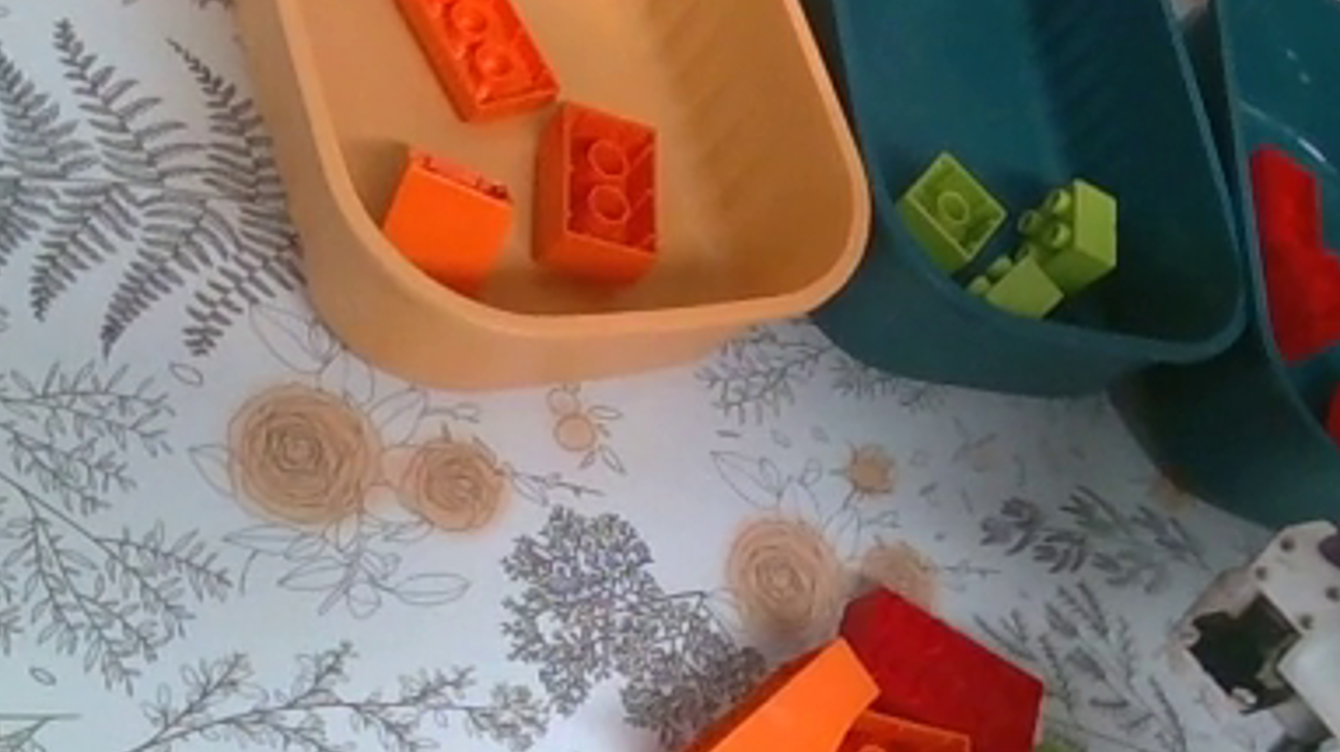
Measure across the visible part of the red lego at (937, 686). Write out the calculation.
Physical size: about 7.0 cm
Edge pixels: (839, 627), (1034, 744)
Size in the image = sqrt((1034 - 839)^2 + (744 - 627)^2) = 227 px
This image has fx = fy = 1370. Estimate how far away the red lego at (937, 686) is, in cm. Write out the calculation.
Distance = focal length * physical size / size in the image = 1370 * 7.0 / 227 = 42.2 cm
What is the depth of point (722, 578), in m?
0.403
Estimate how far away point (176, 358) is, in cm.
35.3
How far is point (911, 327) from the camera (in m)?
0.416
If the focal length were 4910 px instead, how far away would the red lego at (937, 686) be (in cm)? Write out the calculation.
Distance = focal length * physical size / size in the image = 4910 * 7.0 / 227 = 151.4 cm
